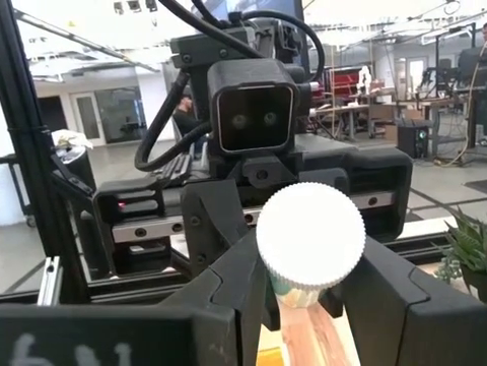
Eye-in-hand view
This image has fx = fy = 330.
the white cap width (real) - 27 millimeters
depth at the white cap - 84 millimeters
